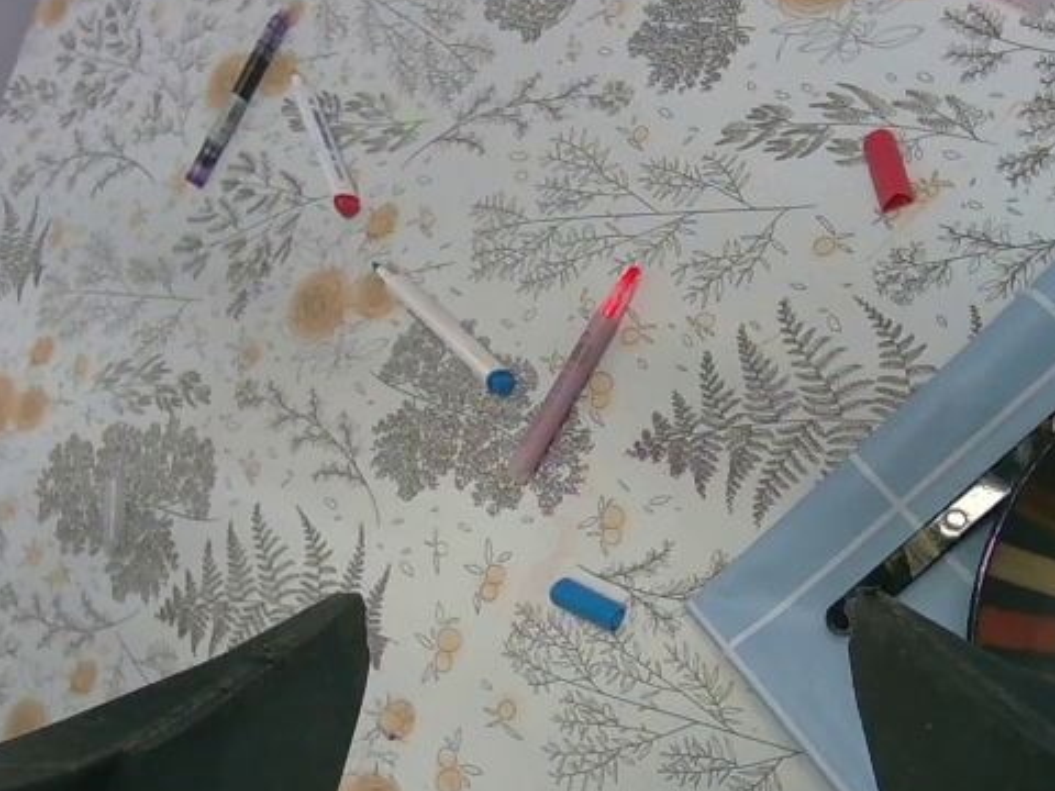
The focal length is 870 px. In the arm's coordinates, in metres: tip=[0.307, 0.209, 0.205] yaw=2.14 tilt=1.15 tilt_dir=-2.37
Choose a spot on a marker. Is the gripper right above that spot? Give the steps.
Marker: at (423, 306)
Spot straight below the gripper: (825, 664)
Offset right in the image ≈ -0.179 m
Offset up in the image ≈ 0.171 m
Image right, in the arm's axes = (cos(yaw), sin(yaw)) = (cos(2.14), sin(2.14)) = (-0.539, 0.842)
Image up, in the arm's axes = (-sin(yaw), cos(yaw)) = (-0.842, -0.539)
Move = offset right × image right + offset up × image up = -0.179 × (-0.539, 0.842) + 0.171 × (-0.842, -0.539) = (-0.048, -0.243) m
New position = tip + move = (0.307, 0.209) + (-0.048, -0.243) = (0.259, -0.034) m
Length of the move = √((-0.048)² + (-0.243)²) = 0.248 m
Lined up (within 0.02 m)? 0.248 ≥ 0.02, so no
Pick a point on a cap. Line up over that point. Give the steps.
Cap: at (568, 594)
Spot straight below the gripper: (825, 664)
Offset right in the image ≈ -0.104 m
Offset up in the image ≈ 0.031 m
Image right, in the arm's axes = (cos(yaw), sin(yaw)) = (cos(2.14), sin(2.14)) = (-0.539, 0.842)
Image up, in the arm's axes = (-sin(yaw), cos(yaw)) = (-0.842, -0.539)
Move = offset right × image right + offset up × image up = -0.104 × (-0.539, 0.842) + 0.031 × (-0.842, -0.539) = (0.030, -0.104) m
New position = tip + move = (0.307, 0.209) + (0.030, -0.104) = (0.337, 0.105) m
Length of the move = √(0.030² + (-0.104)²) = 0.108 m
Lined up before the move (within 0.02 m)? 0.108 ≥ 0.02, so no
